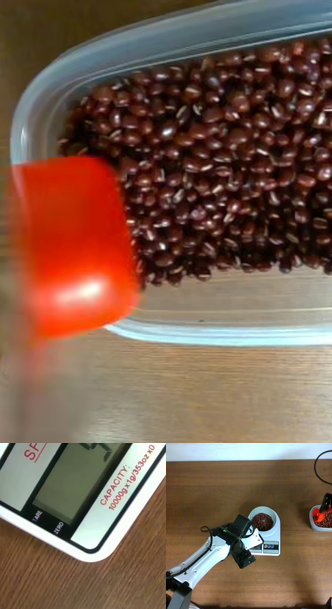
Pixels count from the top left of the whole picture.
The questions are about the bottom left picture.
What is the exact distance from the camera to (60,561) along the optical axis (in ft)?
0.49

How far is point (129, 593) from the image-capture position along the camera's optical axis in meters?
0.15

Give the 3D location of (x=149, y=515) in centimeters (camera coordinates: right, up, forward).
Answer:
(3.4, 0.5, 14.1)

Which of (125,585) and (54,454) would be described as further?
(125,585)

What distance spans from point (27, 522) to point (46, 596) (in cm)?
5.0

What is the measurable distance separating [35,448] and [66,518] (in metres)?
0.03

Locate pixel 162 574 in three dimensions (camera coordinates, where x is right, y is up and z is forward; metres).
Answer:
(0.043, -0.026, 0.147)

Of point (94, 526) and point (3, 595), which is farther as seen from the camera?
point (3, 595)

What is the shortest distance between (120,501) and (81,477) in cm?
2.0

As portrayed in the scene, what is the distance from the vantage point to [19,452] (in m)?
0.12

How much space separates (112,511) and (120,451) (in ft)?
0.09

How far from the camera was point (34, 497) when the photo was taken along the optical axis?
123 millimetres

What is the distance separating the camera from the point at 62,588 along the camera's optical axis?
0.15m

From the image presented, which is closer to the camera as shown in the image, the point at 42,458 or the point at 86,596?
the point at 42,458

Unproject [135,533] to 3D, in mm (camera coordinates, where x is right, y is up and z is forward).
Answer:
(27, -4, 143)

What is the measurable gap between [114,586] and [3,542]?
0.06 meters

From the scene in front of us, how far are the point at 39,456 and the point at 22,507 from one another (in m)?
0.02

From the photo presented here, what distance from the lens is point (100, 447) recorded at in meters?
0.12

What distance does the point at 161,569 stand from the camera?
14.7 centimetres

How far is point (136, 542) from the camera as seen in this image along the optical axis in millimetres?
144

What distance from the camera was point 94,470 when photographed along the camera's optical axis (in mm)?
120
